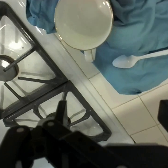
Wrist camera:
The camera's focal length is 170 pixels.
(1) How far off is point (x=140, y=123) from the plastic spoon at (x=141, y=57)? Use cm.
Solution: approx. 21.7 cm
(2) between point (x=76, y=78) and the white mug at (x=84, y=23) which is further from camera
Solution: point (x=76, y=78)
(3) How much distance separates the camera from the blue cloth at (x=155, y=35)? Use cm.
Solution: approx. 35.0 cm
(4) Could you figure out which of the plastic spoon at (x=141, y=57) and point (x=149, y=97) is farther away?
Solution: point (x=149, y=97)
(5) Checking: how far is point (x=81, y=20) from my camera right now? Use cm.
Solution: approx. 26.7 cm
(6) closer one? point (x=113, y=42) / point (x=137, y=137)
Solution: point (x=113, y=42)
